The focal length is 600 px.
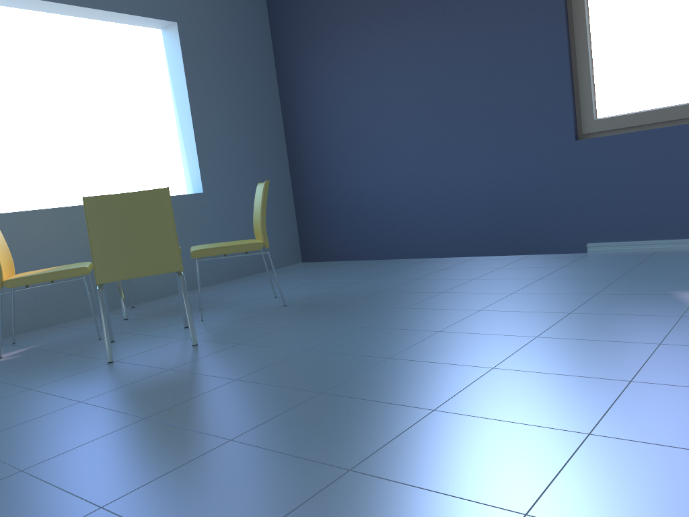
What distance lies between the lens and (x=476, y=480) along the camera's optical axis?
1.16m

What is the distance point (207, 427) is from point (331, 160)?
11.8 feet

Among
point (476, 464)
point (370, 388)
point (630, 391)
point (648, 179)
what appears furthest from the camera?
point (648, 179)

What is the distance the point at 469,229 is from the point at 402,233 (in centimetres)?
57

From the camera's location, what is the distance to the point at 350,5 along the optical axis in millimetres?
4608

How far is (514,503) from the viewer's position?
1.06m

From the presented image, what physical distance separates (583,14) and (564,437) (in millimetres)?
3142

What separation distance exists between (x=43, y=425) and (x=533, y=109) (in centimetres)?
331

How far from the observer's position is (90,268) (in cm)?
314

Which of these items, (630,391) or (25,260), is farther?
(25,260)

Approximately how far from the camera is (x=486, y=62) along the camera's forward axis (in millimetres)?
4007

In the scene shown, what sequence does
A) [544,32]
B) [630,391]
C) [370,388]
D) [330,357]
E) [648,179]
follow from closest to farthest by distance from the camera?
[630,391] → [370,388] → [330,357] → [648,179] → [544,32]

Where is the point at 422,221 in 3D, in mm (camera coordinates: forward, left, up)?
(4527, -590, 283)

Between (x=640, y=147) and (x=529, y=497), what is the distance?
302cm

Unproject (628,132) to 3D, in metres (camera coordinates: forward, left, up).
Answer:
(3.54, -1.68, 0.74)

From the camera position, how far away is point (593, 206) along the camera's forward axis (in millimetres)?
3729

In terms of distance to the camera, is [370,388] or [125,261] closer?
[370,388]

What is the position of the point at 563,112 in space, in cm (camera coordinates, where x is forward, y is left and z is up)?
(375, -138, 92)

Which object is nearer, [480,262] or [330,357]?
[330,357]

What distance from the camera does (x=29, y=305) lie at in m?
3.56

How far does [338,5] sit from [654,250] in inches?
116

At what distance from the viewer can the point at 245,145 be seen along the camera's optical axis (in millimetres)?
4905

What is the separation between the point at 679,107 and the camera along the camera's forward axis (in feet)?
11.1
